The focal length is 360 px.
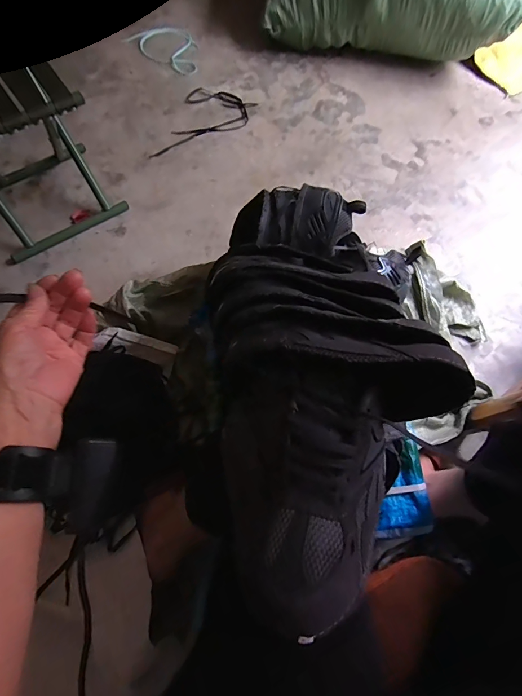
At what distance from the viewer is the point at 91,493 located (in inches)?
10.89

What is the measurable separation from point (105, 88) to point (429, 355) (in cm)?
133.6

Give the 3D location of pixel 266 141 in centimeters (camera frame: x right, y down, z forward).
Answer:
(1.6, -62.6, 107.9)

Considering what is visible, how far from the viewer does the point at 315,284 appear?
0.387 meters

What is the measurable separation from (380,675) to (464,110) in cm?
148.8

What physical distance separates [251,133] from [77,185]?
1.732 feet

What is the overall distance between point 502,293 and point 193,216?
0.836 m

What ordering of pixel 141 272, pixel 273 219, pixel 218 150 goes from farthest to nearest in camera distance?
pixel 218 150 → pixel 141 272 → pixel 273 219

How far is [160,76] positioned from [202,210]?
56.7cm

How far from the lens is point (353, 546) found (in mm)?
273

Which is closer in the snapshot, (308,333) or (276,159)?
(308,333)

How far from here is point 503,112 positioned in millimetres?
1200

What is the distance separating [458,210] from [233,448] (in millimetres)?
1012

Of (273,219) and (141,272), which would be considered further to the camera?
(141,272)

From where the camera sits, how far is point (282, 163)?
3.417 feet

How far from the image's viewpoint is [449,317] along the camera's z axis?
84.5 centimetres

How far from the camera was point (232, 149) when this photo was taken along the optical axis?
105.2cm

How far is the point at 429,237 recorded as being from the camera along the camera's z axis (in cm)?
96.9

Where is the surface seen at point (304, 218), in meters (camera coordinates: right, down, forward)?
(0.063, -0.189, 0.520)

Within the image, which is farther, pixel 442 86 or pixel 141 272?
pixel 442 86

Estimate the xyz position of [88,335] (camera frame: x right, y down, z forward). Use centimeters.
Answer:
(-17.3, -1.2, 35.7)

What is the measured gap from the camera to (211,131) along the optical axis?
42.25 inches

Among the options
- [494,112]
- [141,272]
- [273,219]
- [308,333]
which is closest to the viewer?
[308,333]
